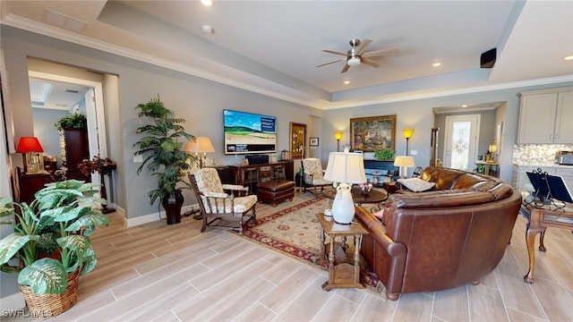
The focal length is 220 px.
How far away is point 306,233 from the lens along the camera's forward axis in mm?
3281

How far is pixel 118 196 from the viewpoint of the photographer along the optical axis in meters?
4.11

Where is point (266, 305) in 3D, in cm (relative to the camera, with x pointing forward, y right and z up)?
(186, -17, -124)

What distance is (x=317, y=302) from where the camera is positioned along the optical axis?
1.88 meters

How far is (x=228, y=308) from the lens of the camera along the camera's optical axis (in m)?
1.83

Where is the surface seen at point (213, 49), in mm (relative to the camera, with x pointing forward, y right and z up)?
(3629, -1220, 1863)

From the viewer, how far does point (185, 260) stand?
8.36 feet

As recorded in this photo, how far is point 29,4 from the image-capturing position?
2.17m

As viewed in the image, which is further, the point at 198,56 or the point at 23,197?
the point at 198,56

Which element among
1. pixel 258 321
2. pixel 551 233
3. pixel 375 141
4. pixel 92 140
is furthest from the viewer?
pixel 375 141

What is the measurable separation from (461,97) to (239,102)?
5.58m

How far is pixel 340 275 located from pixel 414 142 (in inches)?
216

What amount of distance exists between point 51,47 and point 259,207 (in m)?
3.89

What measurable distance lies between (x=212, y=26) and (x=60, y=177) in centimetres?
508

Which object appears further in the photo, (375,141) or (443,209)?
(375,141)

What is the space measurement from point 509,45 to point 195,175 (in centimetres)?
479

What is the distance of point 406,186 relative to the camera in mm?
4266

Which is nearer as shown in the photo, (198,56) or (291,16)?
(291,16)

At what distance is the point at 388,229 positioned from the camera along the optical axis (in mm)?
1809

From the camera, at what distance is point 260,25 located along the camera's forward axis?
300 centimetres

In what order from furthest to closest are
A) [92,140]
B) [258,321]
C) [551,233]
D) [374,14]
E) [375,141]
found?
[375,141], [92,140], [551,233], [374,14], [258,321]

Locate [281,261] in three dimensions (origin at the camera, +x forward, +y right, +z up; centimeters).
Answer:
(254, -6, -118)

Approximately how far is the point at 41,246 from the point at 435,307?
129 inches
